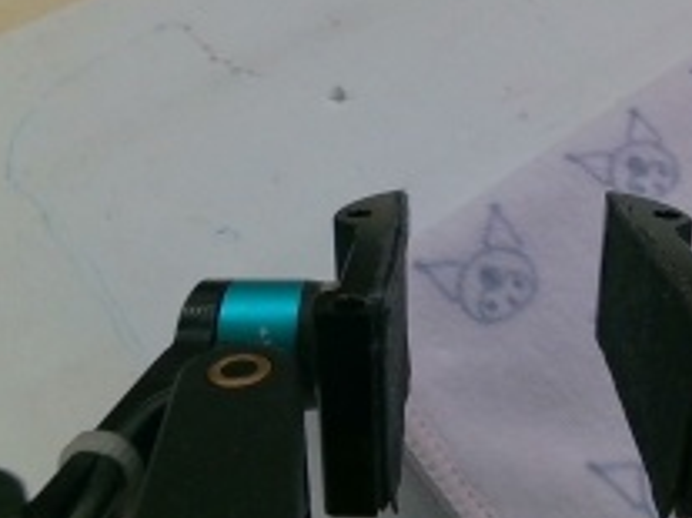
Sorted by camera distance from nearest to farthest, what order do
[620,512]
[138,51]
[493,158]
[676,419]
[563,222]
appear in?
[676,419] → [620,512] → [563,222] → [493,158] → [138,51]

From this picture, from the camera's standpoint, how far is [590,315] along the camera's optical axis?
17.4cm

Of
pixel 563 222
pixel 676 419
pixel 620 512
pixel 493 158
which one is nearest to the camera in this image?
pixel 676 419

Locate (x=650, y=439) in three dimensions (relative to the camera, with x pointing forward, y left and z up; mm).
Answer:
(86, -37, -22)

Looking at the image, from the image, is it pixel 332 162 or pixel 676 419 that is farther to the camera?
pixel 332 162

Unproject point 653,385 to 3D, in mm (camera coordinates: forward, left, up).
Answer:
(85, -37, -16)

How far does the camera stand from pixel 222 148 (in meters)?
0.224

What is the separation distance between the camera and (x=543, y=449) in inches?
6.44

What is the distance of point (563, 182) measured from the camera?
0.614ft

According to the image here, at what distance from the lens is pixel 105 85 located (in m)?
0.240

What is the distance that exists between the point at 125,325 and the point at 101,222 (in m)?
0.035

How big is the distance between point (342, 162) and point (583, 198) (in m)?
0.073

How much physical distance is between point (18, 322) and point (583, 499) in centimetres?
14.7

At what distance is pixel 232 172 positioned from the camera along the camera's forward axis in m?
0.219

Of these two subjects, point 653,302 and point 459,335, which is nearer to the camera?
point 653,302

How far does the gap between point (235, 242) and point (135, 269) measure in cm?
2.7

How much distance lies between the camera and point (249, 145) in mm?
223

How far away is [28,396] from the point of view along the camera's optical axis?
0.617 ft

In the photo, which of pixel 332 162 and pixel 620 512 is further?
pixel 332 162

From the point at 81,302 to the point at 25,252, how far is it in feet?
0.081

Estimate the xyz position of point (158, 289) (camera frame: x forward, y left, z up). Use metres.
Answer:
(0.201, 0.049, -0.008)

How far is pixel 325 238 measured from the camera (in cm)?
20.4

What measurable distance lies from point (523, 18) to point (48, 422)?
19.0cm
